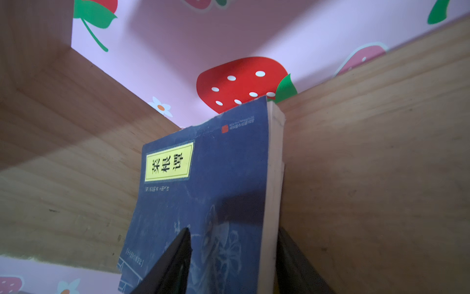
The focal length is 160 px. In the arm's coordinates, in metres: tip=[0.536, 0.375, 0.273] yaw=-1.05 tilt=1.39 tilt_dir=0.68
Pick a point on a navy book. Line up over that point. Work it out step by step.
Navy book: at (211, 177)
Going straight down, the gripper lands at: (233, 238)
Gap right in the picture ~ -0.009 m
Gap up in the picture ~ 0.037 m
Picture right, in the arm's axes = (cos(yaw), sin(yaw)) = (cos(-1.05), sin(-1.05)) = (0.498, -0.867)
Picture up, in the arm's axes = (-sin(yaw), cos(yaw)) = (0.867, 0.498)
Move = gap right * picture right + gap up * picture up = -0.009 * (0.498, -0.867) + 0.037 * (0.867, 0.498) = (0.028, 0.026) m
Goal = tip + move = (0.536, 0.375) + (0.028, 0.026) = (0.564, 0.401) m
Length of the move = sqrt(0.028**2 + 0.026**2) = 0.038 m
Lined up before moving (within 0.02 m)? 0.038 >= 0.02, so no
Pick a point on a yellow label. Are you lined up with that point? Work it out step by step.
Yellow label: at (169, 163)
Going straight down, the gripper lands at: (233, 238)
Gap right in the picture ~ -0.060 m
Gap up in the picture ~ 0.071 m
Picture right, in the arm's axes = (cos(yaw), sin(yaw)) = (cos(-1.05), sin(-1.05)) = (0.498, -0.867)
Picture up, in the arm's axes = (-sin(yaw), cos(yaw)) = (0.867, 0.498)
Move = gap right * picture right + gap up * picture up = -0.060 * (0.498, -0.867) + 0.071 * (0.867, 0.498) = (0.032, 0.087) m
Goal = tip + move = (0.536, 0.375) + (0.032, 0.087) = (0.568, 0.462) m
Length of the move = sqrt(0.032**2 + 0.087**2) = 0.093 m
Lined up (within 0.02 m)? 0.093 >= 0.02, so no
